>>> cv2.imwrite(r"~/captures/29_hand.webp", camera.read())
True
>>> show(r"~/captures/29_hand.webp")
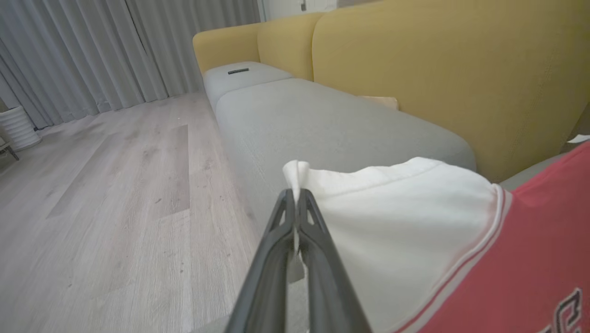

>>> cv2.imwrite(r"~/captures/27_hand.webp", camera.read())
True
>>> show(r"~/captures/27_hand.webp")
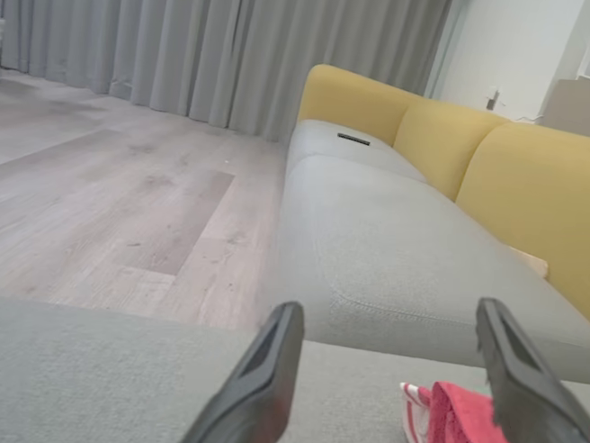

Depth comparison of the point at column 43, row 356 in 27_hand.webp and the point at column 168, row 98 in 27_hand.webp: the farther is the point at column 168, row 98 in 27_hand.webp.
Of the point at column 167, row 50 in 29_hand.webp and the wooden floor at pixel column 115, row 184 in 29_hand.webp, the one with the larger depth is the point at column 167, row 50 in 29_hand.webp.
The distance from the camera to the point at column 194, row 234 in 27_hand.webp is 62.1 inches.
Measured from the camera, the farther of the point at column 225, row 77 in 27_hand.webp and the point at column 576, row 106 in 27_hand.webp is the point at column 225, row 77 in 27_hand.webp.
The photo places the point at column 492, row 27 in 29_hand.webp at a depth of 19.8 inches.
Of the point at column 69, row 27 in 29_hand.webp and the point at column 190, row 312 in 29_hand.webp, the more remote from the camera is the point at column 69, row 27 in 29_hand.webp.
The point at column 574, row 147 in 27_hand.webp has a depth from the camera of 42.0 inches.
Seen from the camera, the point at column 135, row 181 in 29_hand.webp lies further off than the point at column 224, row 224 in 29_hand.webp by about 14.2 inches.
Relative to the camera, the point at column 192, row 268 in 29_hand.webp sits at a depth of 29.5 inches.
